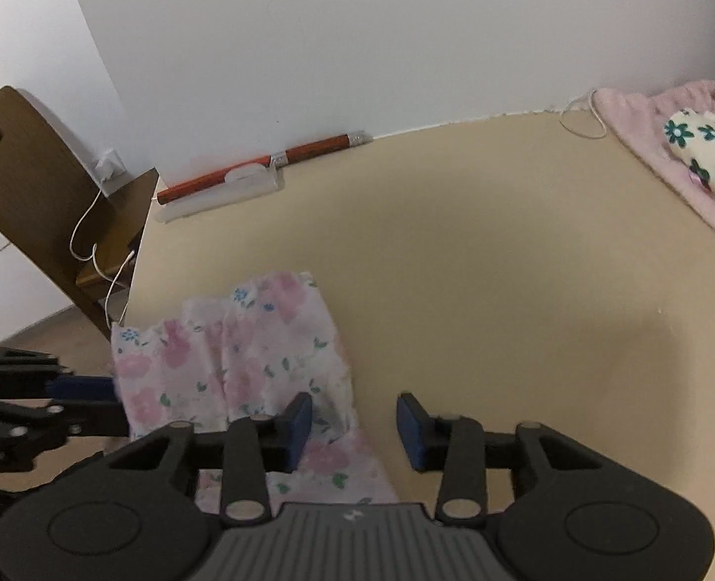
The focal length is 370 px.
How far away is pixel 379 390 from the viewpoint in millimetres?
173

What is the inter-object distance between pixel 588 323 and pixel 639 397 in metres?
0.051

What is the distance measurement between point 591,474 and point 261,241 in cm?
23.9

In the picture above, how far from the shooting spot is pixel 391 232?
0.787ft

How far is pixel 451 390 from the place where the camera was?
0.167 m

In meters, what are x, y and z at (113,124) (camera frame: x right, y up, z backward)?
(-0.566, 0.401, -0.668)

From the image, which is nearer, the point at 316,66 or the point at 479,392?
the point at 479,392

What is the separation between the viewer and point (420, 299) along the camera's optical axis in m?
0.202

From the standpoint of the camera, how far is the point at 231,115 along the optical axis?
0.920 feet

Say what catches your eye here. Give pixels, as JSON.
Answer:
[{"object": "brown chair", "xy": [24, 177]}]

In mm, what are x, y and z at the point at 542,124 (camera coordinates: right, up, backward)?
(186, 171, -315)

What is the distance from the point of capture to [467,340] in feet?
0.599

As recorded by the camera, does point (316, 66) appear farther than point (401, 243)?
Yes

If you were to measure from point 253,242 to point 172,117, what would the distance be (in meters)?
0.143

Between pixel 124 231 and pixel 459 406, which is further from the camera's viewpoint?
pixel 124 231

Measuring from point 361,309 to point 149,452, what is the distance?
14.5cm

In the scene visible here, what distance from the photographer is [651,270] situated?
190 millimetres

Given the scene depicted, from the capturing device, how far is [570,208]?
0.233m
